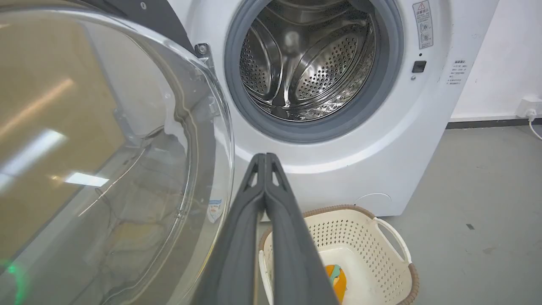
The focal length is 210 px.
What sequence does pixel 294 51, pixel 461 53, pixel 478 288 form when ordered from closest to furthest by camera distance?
pixel 461 53 < pixel 478 288 < pixel 294 51

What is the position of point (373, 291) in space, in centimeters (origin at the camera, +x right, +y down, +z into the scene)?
(25.2, 34.9, 48.4)

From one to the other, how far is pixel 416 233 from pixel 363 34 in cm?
62.7

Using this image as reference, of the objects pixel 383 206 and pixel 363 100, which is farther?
pixel 383 206

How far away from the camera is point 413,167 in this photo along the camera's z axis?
0.514 meters

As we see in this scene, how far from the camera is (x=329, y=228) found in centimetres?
55.7

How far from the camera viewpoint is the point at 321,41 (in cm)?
67.2

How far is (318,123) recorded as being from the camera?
0.492m

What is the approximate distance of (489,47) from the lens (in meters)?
0.821

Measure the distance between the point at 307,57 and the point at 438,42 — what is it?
41.7 cm

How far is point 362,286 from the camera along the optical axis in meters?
0.503

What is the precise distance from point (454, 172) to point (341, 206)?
628 mm

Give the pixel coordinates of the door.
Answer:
(106,148)

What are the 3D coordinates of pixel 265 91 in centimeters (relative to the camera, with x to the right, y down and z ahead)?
(-1.2, -21.2, 80.3)

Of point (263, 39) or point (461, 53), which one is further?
point (263, 39)

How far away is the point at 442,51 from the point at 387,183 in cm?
32.9

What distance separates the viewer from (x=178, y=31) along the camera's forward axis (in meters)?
0.272

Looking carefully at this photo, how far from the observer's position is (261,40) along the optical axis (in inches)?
27.45
